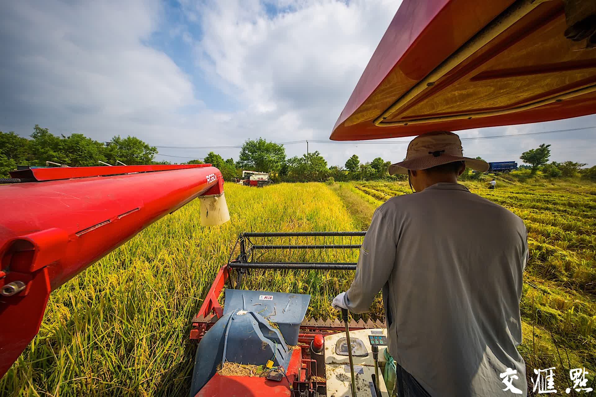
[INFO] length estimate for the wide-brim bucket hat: 341 millimeters
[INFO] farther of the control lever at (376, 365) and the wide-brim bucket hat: The control lever
